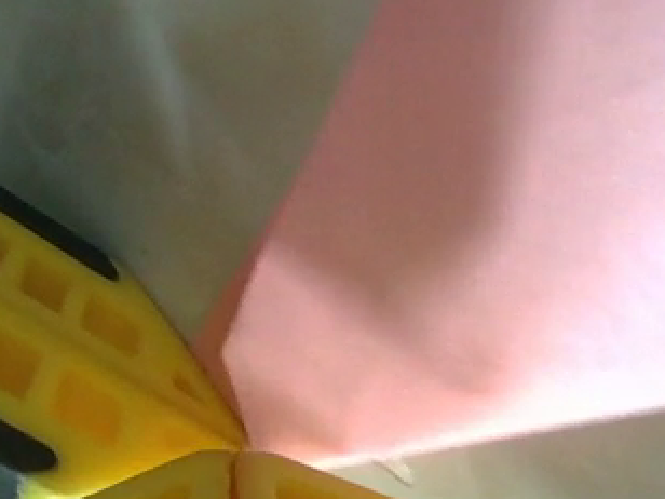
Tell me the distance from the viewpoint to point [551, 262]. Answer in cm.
9.9 centimeters
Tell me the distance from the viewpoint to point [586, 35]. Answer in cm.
9.2 centimeters
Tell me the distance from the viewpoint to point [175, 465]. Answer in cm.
8.6 centimeters
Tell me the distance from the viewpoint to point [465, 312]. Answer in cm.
10.7 centimeters
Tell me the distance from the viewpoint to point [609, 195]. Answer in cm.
9.4 centimeters
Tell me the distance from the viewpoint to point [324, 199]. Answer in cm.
11.5 centimeters
